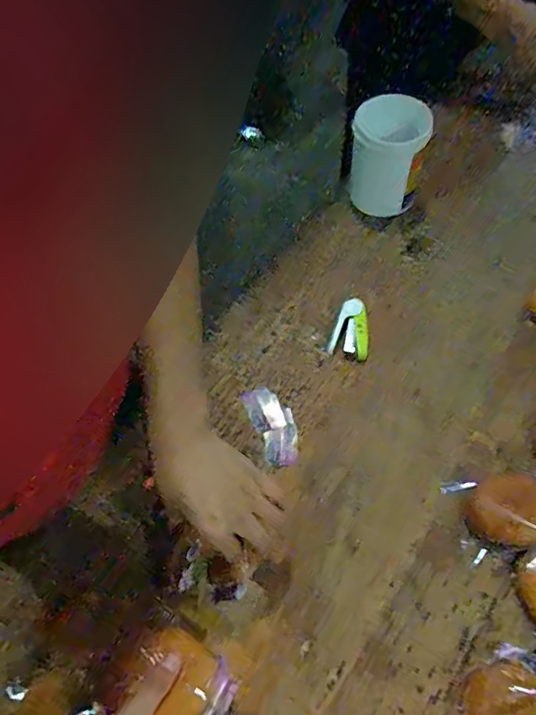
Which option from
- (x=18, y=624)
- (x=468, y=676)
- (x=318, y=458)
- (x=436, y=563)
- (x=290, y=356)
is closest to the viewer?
(x=18, y=624)

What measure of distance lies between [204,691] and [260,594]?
0.15m

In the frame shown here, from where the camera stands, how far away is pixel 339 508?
0.55 m

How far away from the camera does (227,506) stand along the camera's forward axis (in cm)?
40.9

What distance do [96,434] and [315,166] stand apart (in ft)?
1.45

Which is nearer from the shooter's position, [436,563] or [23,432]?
[23,432]

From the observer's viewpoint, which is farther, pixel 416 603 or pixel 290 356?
pixel 290 356

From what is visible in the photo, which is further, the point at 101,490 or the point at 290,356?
the point at 290,356

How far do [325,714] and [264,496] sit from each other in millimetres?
235

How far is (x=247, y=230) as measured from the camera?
67.9 cm

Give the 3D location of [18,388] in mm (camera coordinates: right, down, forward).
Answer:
(-204, 28, 406)

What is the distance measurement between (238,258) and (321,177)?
5.97 inches

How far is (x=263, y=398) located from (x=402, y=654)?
32.9 centimetres

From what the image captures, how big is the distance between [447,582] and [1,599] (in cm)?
42.9

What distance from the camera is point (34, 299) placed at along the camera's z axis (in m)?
0.41

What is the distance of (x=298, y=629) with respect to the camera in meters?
0.48

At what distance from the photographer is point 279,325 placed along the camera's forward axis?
668mm

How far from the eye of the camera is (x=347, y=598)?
0.49 meters

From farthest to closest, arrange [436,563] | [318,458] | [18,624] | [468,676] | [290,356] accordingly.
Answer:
[290,356] > [318,458] > [436,563] > [468,676] > [18,624]

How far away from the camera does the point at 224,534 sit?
1.352 feet

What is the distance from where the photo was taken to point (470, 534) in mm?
514

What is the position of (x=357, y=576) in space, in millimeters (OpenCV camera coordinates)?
(100, 242, 505)

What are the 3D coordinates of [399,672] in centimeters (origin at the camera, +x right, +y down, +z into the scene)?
(13.5, 32.3, 45.7)
